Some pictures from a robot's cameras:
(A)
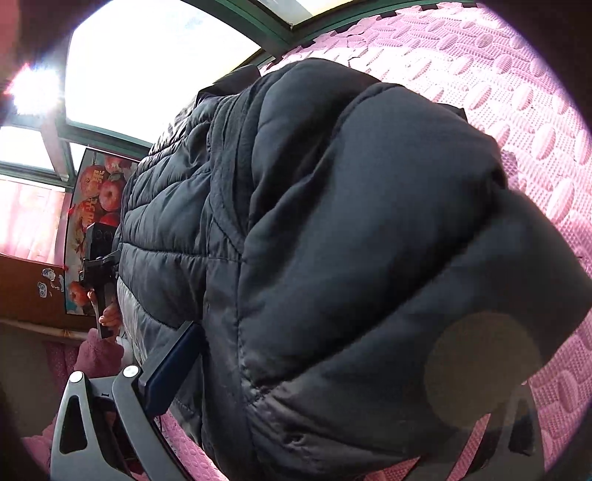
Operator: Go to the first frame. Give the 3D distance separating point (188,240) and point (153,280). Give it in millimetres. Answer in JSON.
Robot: {"estimate_mm": 38}
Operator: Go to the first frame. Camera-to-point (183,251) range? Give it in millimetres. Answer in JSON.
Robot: {"estimate_mm": 90}
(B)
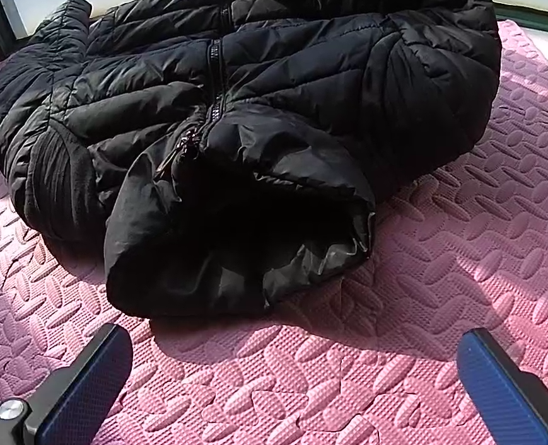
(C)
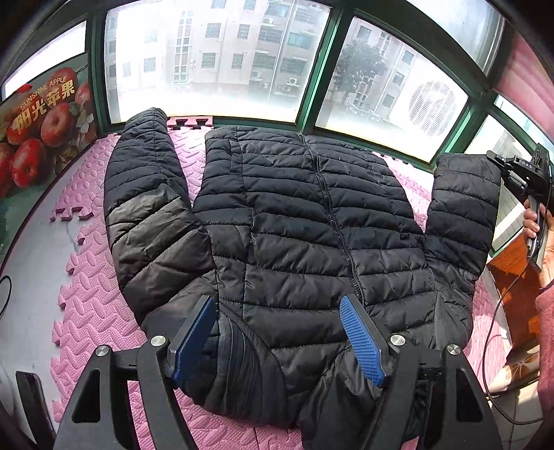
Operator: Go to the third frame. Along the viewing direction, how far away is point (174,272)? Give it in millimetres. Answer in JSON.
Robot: {"estimate_mm": 185}
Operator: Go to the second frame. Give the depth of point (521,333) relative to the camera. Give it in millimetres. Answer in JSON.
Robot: {"estimate_mm": 211}
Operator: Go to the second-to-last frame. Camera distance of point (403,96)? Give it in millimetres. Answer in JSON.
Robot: {"estimate_mm": 252}
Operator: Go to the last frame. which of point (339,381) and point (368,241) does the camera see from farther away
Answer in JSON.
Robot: {"estimate": "point (368,241)"}
